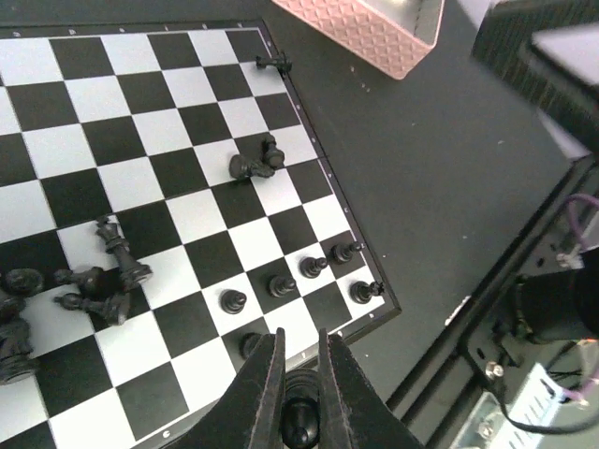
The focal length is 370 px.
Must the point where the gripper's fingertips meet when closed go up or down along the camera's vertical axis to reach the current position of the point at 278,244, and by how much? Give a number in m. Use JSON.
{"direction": "up", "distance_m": 0.020}

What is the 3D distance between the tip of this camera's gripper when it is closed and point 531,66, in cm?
11.4

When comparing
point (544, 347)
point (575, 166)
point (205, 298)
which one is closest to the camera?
point (205, 298)

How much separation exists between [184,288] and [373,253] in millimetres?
151

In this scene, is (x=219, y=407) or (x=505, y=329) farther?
(x=505, y=329)

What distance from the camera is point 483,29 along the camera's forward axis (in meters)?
0.12

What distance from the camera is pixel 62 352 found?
19.4cm

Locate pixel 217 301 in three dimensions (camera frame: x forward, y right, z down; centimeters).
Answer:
(23.5, -5.3, 4.8)

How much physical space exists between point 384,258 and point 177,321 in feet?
0.59

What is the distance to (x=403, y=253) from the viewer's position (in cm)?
33.1

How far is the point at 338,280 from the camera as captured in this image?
277mm

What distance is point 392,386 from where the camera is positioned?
289 millimetres

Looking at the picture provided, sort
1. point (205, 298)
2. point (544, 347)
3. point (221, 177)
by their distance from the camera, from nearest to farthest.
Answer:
point (205, 298) → point (221, 177) → point (544, 347)

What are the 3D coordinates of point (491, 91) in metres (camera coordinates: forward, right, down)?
(0.473, 0.248, -0.177)

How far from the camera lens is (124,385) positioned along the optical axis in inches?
7.92

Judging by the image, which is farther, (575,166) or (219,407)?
(575,166)

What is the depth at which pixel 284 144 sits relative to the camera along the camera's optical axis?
29.2cm

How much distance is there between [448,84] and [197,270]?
0.37m

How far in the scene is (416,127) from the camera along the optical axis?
0.39 meters

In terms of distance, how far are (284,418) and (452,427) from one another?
28.2 centimetres

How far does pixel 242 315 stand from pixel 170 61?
19.3 cm

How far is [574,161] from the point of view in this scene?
51.5 cm

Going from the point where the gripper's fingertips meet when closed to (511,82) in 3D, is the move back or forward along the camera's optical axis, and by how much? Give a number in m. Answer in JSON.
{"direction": "forward", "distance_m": 0.026}

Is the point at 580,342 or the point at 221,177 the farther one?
the point at 580,342

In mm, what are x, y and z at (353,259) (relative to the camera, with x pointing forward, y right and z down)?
(289, 41, 26)

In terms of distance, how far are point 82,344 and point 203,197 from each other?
11.3 cm

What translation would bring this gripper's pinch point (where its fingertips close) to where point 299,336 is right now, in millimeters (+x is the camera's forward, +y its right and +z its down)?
(156, -2, 42)
